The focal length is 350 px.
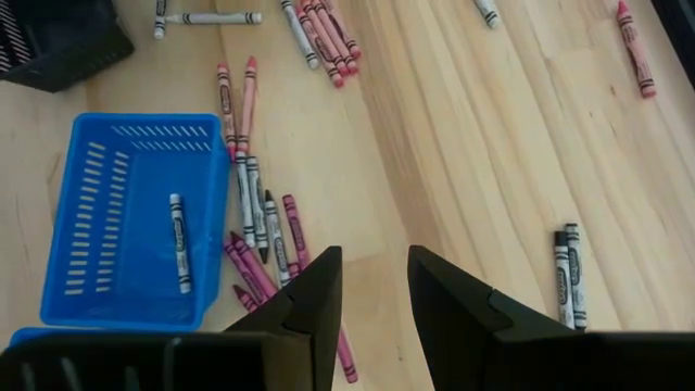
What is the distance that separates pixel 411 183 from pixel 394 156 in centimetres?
2.7

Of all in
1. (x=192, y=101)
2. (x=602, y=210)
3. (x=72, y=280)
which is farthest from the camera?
(x=192, y=101)

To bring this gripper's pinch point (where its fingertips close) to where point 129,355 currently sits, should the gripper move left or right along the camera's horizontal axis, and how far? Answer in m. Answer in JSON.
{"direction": "left", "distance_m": 0.032}

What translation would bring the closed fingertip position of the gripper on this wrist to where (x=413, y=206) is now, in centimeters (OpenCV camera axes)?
(4.7, -1.1, 18.7)

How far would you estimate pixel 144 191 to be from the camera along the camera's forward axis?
30.7 centimetres

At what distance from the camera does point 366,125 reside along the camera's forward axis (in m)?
0.310

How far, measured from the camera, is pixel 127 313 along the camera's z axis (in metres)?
0.255

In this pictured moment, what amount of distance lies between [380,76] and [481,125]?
9.9 centimetres

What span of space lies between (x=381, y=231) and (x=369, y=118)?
100 mm

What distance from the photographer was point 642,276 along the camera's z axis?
0.278 m

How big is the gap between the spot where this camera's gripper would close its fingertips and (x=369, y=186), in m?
0.194

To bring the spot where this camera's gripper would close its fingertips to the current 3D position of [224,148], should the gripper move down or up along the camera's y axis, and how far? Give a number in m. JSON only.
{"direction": "up", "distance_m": 0.058}

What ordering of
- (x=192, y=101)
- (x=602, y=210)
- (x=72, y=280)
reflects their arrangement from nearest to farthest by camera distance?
(x=72, y=280)
(x=602, y=210)
(x=192, y=101)

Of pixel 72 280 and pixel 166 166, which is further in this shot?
pixel 166 166

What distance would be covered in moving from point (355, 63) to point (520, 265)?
8.82 inches

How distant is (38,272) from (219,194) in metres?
0.182

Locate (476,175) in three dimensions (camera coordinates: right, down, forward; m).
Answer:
(0.112, -0.019, 0.298)

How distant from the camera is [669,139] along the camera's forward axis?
296 millimetres

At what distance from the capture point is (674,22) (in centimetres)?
30.6

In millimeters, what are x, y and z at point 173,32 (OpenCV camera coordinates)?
(-164, -160, 336)

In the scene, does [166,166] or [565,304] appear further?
[166,166]

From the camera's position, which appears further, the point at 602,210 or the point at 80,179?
the point at 602,210

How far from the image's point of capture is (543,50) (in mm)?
315

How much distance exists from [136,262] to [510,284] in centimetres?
31.0

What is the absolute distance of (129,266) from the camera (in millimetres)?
296

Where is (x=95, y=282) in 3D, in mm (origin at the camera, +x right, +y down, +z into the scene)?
(-196, 67, 275)

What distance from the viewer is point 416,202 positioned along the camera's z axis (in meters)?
0.296
